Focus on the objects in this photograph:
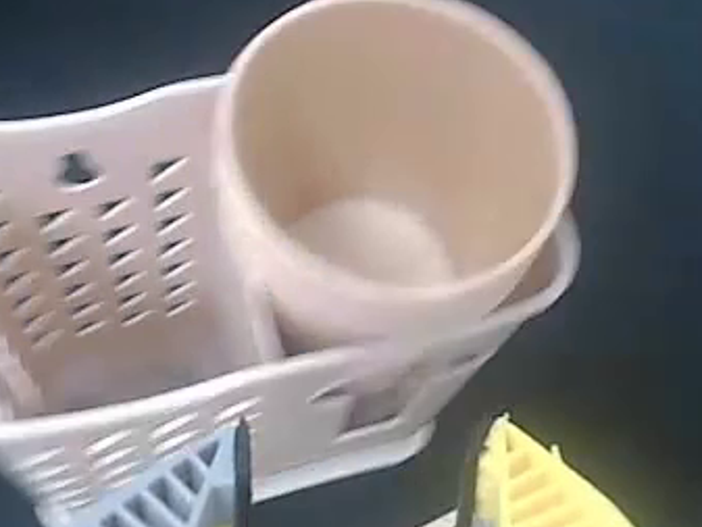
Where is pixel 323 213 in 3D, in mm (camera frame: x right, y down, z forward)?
(-8, -15, 289)

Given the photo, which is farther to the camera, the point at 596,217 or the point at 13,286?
the point at 596,217

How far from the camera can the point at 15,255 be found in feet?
0.96

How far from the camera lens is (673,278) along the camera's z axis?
0.48 metres

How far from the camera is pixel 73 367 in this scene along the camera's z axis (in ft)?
1.23

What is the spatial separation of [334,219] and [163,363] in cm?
14.5

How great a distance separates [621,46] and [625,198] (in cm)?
10.3

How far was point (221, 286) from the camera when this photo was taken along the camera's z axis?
361 mm

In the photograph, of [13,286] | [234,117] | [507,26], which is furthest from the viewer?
[507,26]

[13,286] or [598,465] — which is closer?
[13,286]

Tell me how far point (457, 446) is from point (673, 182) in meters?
0.20

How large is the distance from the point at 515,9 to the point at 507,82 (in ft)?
1.09

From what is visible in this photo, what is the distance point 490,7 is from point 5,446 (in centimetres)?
41.7

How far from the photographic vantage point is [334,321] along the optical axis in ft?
0.76

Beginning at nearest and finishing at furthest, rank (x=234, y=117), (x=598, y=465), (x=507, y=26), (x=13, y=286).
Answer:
(x=234, y=117)
(x=13, y=286)
(x=598, y=465)
(x=507, y=26)

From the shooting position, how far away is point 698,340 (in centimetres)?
46.0

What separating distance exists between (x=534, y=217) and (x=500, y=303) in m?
0.03

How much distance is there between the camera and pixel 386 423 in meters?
0.33

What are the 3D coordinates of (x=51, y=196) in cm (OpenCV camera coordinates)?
(-8.7, -1.9, 27.4)

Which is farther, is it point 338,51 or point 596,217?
point 596,217

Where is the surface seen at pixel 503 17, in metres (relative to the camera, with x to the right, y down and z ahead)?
(0.087, -0.141, 0.547)

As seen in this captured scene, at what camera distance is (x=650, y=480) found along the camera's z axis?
0.42m

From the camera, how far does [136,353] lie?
1.275 feet
